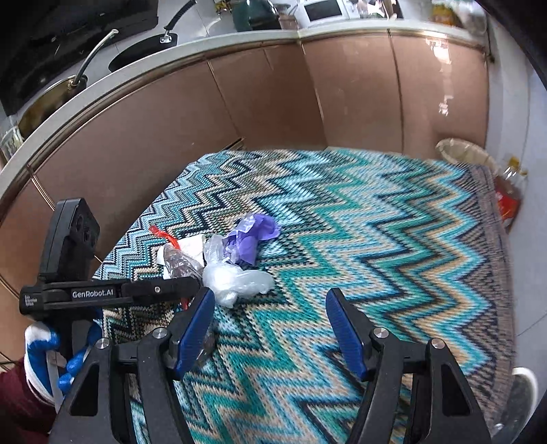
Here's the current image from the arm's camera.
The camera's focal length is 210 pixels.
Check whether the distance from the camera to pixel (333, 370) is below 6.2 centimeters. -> No
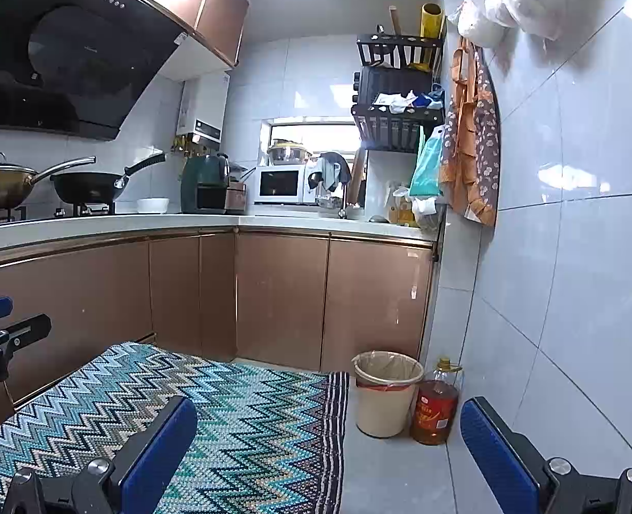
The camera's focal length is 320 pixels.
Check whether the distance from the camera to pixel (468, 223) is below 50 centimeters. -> No
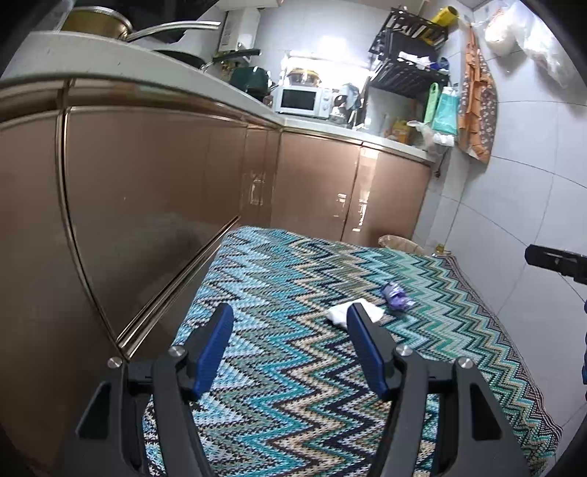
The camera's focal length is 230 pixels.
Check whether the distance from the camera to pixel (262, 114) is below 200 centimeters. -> Yes
